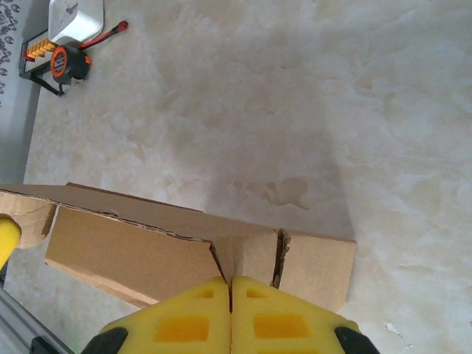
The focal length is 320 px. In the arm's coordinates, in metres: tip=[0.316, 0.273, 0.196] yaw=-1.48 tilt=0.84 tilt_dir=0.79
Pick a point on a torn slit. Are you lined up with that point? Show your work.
Torn slit: at (277, 258)
Where the gripper would land if lowered straight down: (371, 249)
Gap right in the image ≈ -0.014 m
Gap up in the image ≈ 0.004 m
Image right, in the arm's axes = (cos(yaw), sin(yaw)) = (cos(-1.48), sin(-1.48)) = (0.091, -0.996)
Image up, in the arm's axes = (-sin(yaw), cos(yaw)) = (0.996, 0.091)
Move = gap right · image right + gap up · image up = -0.014 · (0.091, -0.996) + 0.004 · (0.996, 0.091) = (0.003, 0.014) m
Target = tip + move = (0.316, 0.273) + (0.003, 0.014) = (0.319, 0.287) m
Length of the move = √(0.003² + 0.014²) = 0.014 m
Lined up (within 0.02 m)? 0.014 < 0.02, so yes
